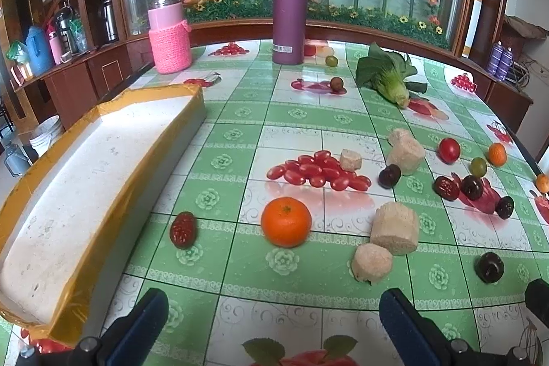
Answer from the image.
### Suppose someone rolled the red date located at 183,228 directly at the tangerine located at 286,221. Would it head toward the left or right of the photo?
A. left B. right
B

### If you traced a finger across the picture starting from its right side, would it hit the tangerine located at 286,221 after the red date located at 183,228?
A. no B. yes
A

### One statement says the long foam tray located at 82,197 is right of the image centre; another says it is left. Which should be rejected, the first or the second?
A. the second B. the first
B

